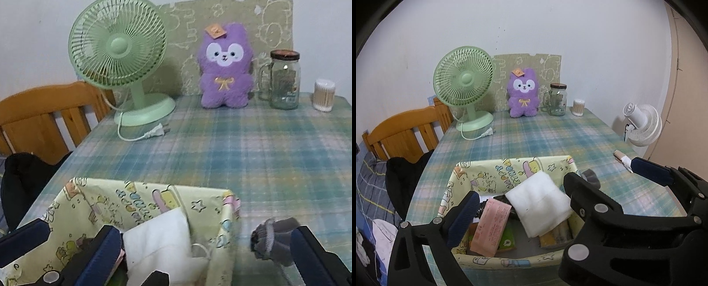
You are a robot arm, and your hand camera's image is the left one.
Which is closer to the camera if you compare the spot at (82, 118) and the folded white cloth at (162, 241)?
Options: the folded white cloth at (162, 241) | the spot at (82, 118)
the folded white cloth at (162, 241)
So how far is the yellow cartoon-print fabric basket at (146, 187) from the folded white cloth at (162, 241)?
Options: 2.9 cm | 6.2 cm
6.2 cm
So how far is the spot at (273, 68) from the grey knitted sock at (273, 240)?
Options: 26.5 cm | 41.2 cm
41.2 cm
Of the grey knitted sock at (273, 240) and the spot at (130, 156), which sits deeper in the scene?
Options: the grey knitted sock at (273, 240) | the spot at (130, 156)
the spot at (130, 156)
